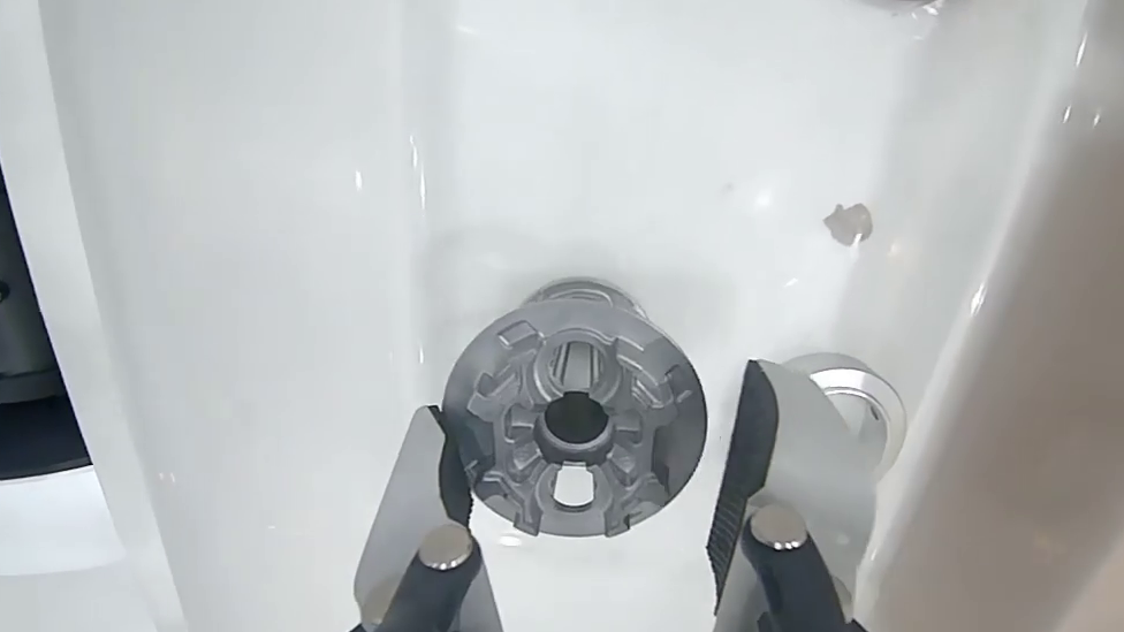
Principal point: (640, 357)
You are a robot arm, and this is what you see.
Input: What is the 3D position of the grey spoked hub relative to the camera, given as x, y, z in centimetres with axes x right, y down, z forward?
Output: (-1.1, 1.5, 11.6)
